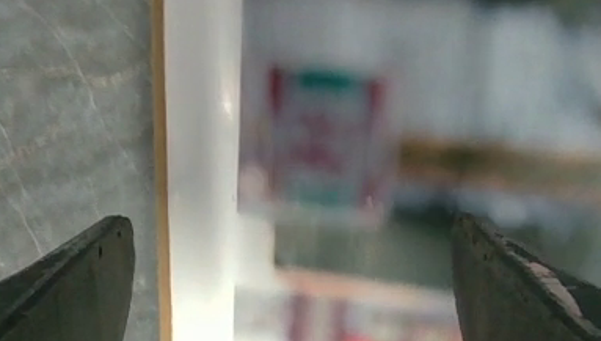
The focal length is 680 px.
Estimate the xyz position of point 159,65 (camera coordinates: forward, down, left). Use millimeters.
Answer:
(154, -24, 32)

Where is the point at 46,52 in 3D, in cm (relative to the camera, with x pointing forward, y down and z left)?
(15.8, -2.8, 6.0)

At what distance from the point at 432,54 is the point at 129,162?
0.08 meters

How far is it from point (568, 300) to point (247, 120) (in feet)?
0.27

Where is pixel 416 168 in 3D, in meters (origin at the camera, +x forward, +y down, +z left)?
(0.152, -0.001, -0.026)

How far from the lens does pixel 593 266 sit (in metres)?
0.15

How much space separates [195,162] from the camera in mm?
162

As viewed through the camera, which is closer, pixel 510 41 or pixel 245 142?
pixel 510 41

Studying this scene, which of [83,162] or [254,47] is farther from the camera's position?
[83,162]

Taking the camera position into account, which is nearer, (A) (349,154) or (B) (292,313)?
(A) (349,154)

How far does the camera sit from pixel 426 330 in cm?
17.0

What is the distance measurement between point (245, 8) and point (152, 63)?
0.03 metres

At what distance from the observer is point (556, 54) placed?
0.447ft

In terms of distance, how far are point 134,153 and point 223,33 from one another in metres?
0.04

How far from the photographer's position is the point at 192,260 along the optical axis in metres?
0.17

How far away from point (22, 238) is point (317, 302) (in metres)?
0.08

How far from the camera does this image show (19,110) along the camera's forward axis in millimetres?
166

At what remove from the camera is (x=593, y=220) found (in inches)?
5.90

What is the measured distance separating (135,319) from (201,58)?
7.8 cm

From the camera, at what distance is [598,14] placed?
0.13 meters

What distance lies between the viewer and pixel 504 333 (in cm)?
11.1
